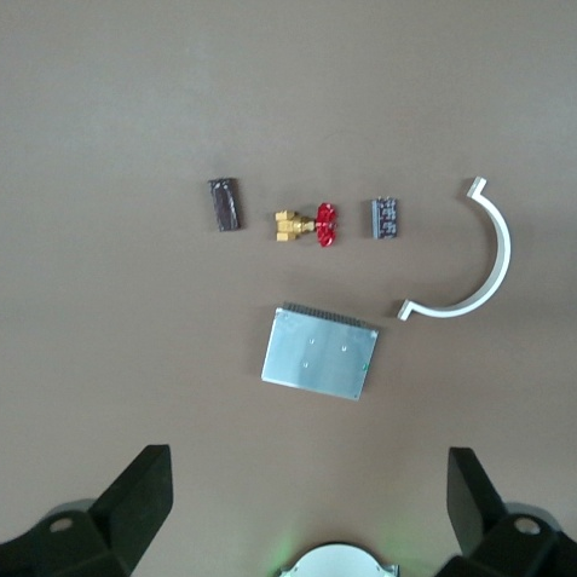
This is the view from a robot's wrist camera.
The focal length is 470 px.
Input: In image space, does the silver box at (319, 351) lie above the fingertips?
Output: yes
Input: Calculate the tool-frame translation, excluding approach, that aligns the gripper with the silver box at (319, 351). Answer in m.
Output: left by 0.014 metres, down by 0.046 metres
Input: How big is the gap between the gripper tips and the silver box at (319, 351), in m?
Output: around 0.429 metres
